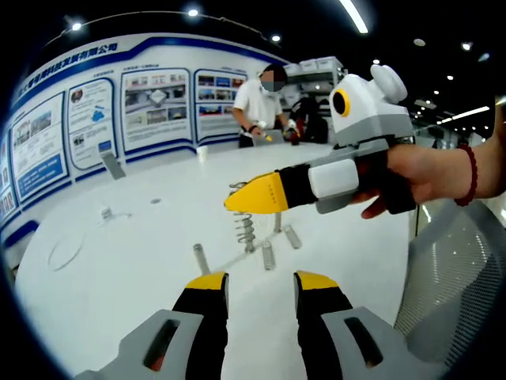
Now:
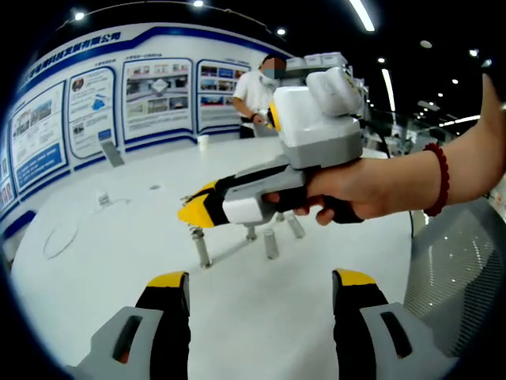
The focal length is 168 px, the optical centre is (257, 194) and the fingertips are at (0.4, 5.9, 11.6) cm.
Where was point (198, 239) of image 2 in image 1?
[198, 253]
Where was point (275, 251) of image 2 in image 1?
[272, 262]
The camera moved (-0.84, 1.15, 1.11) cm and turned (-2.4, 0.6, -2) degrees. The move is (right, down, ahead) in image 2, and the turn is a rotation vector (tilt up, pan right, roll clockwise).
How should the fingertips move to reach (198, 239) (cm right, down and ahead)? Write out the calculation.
Same point in image 1: (198, 253)
Lens distortion: small
With the camera's turn undone = (198, 253) rotated by (2.4, -0.6, 2) degrees = (195, 243)
Parallax in y = 243 - 239 = 4 px, too small to triangulate
Estimated depth: about 18.0 cm
Right of the camera: about -6.7 cm
Down from the camera: about 5.2 cm
From the fingertips = (right, down, depth) - fingertips = (-6.7, 5.2, 18.0) - (0.4, 5.9, 11.6) = (-7.1, -0.7, 6.4) cm
Between the fingers? no
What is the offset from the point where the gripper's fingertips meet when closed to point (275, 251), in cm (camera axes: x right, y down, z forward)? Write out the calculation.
Same point in image 1: (272, 262)
Lens distortion: small
With the camera's turn undone = (272, 262) rotated by (2.4, -0.6, 2) degrees = (268, 254)
Parallax in x = 268 - 275 = -7 px, too small to triangulate
Estimated depth: about 22.5 cm
Right of the camera: about 2.5 cm
Down from the camera: about 8.0 cm
From the fingertips = (right, down, depth) - fingertips = (2.5, 8.0, 22.5) - (0.4, 5.9, 11.6) = (2.1, 2.1, 10.9) cm
Between the fingers? no
